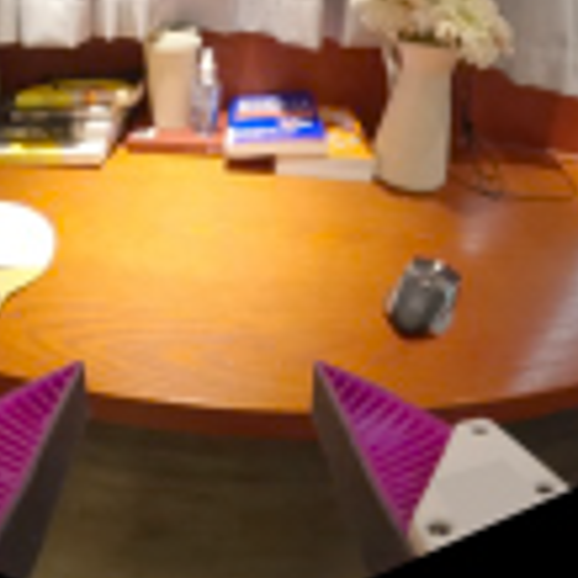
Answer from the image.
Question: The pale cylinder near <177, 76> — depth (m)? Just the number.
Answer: 0.642

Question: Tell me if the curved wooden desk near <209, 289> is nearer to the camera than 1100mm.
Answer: yes

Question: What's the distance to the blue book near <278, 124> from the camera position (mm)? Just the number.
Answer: 679

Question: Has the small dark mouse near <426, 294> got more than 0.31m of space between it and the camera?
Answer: yes

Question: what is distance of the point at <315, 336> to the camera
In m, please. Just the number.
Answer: 0.440

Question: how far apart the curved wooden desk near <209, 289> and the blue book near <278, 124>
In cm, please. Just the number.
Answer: 33.2

